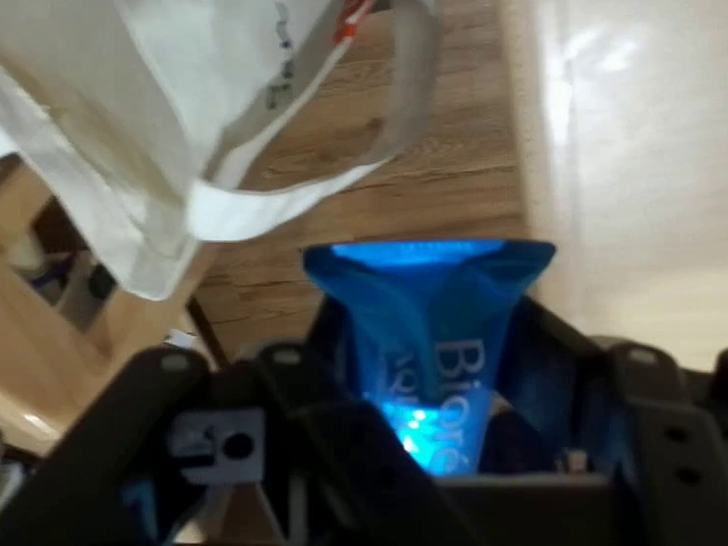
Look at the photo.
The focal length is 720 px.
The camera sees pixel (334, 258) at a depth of 5.8 inches.
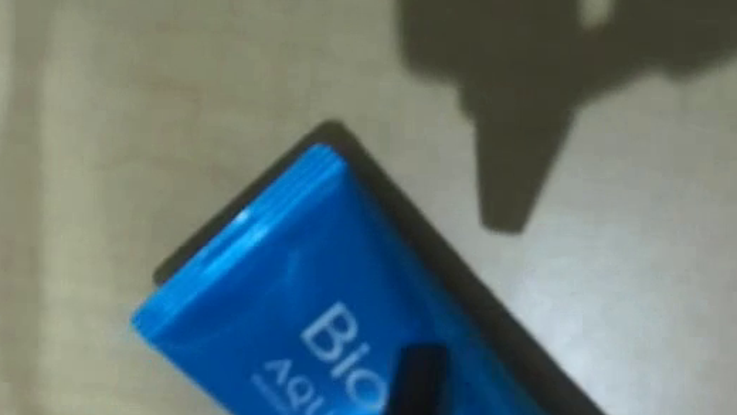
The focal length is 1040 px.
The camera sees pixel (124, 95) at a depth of 7.9 inches.
